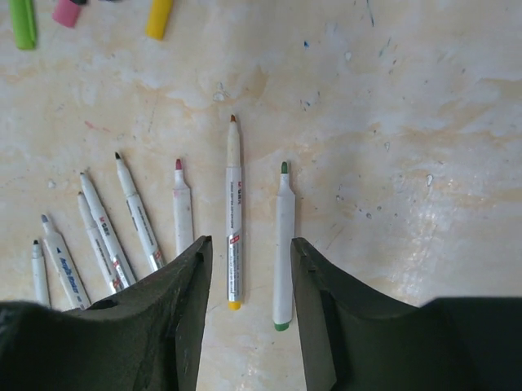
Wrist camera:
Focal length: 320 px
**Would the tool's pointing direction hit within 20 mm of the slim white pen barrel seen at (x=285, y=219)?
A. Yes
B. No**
B

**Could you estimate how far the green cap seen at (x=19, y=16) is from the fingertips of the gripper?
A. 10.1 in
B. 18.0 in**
A

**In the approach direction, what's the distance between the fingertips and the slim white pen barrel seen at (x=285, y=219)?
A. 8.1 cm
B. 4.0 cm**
B

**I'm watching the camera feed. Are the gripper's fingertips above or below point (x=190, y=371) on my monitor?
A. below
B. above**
B

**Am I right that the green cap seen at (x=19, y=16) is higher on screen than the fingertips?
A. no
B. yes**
B

